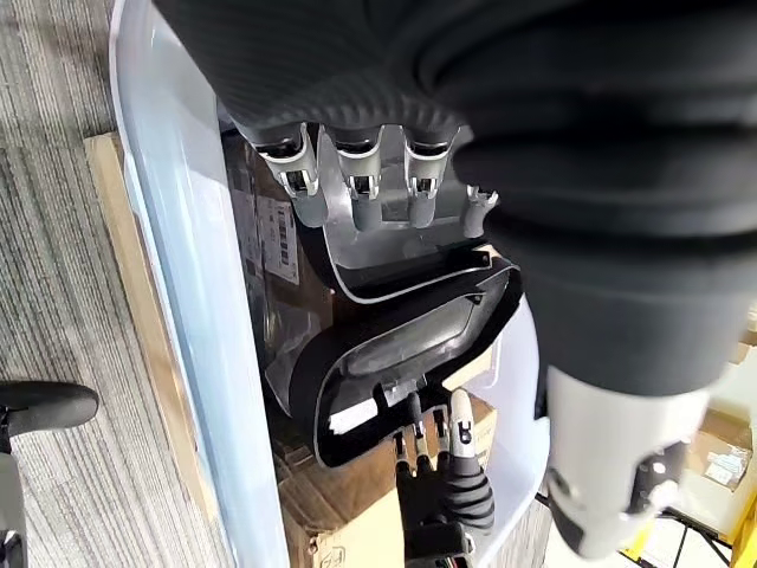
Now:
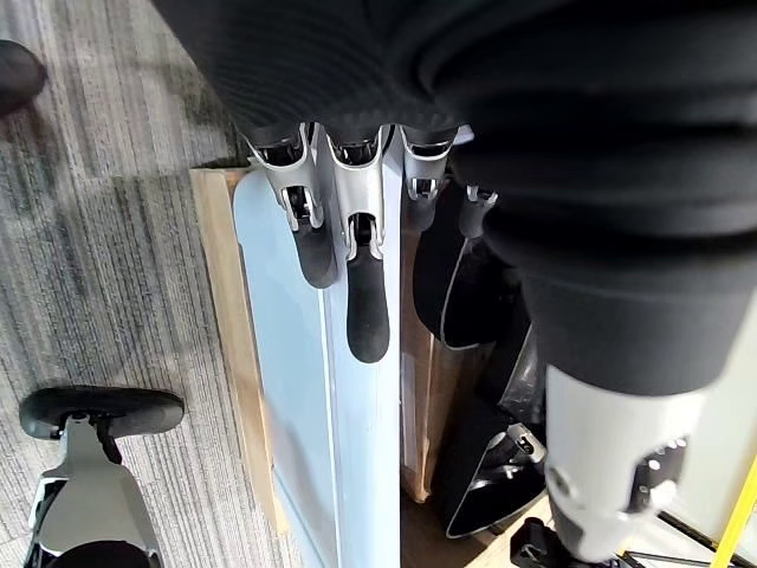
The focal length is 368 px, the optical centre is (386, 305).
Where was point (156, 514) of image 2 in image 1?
[77, 514]
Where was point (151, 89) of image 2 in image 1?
[35, 51]
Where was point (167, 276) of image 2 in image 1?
[65, 257]
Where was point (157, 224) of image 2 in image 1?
[50, 199]
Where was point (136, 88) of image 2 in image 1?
[16, 49]
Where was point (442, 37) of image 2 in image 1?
on the gripper
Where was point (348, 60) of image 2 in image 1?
on the gripper
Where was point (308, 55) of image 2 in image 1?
on the gripper
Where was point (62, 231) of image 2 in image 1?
out of view
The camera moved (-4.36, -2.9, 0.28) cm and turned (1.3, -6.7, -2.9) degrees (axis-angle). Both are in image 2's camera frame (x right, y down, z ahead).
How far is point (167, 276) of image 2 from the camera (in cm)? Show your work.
Match in image 1: (65, 257)
Lens distortion: small
Corrected for the turn = (65, 257) rotated by (-1.3, 6.7, 2.9) degrees = (137, 256)
Shift in x = 137 - 167 = -30 px
Pixels from centre = 137 - 386 = -249 px
Depth = (focal length * move right - pixels from centre * move ahead) / shift = (368 * (-4.36) - (-249) * 0.28) / (-30) = (-1604.48 - (-69.72)) / (-30) = -1534.76 / (-30) = 51.2 cm
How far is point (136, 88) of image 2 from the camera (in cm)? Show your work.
Match in image 1: (16, 49)
Lens distortion: too large to triangulate
Estimated depth: about 45.6 cm
